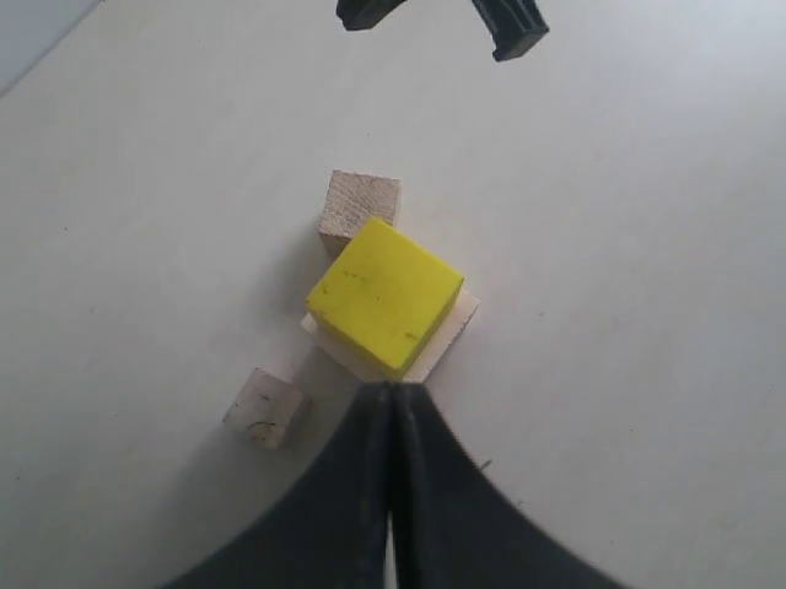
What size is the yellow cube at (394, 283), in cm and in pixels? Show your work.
True size: about 6.2 cm
Edges: (349, 345), (422, 248)
Size in pixels = sqrt((422 - 349)^2 + (345 - 248)^2) = 121 px
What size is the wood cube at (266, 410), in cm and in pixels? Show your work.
True size: about 4.1 cm
Edges: (239, 392), (291, 426)
Size in pixels = sqrt((291 - 239)^2 + (426 - 392)^2) = 62 px
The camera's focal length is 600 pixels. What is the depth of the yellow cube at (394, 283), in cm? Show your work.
Depth = focal length * true size / size in pixels = 600 * 6.2 / 121 = 30.7 cm
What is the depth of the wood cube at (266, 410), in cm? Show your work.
Depth = focal length * true size / size in pixels = 600 * 4.1 / 62 = 39.7 cm
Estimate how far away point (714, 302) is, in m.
0.45
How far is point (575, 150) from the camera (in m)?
0.48
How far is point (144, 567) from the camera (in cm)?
39.8
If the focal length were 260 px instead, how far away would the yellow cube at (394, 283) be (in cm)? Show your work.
Depth = focal length * true size / size in pixels = 260 * 6.2 / 121 = 13.3 cm
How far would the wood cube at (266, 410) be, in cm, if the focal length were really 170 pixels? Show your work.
Depth = focal length * true size / size in pixels = 170 * 4.1 / 62 = 11.2 cm
